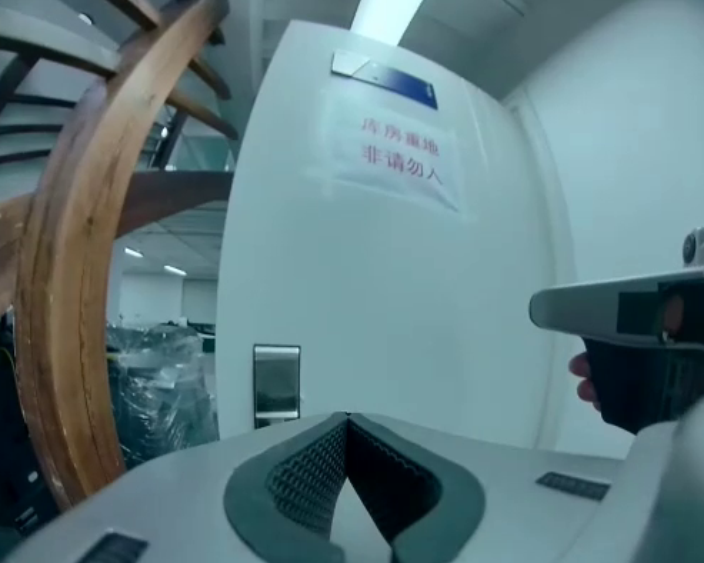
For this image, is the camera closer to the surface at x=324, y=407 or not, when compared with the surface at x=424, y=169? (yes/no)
Yes.
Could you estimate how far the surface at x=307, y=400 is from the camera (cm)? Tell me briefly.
The surface at x=307, y=400 appears at a camera distance of 27.4cm.
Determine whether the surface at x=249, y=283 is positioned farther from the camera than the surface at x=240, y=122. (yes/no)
No.
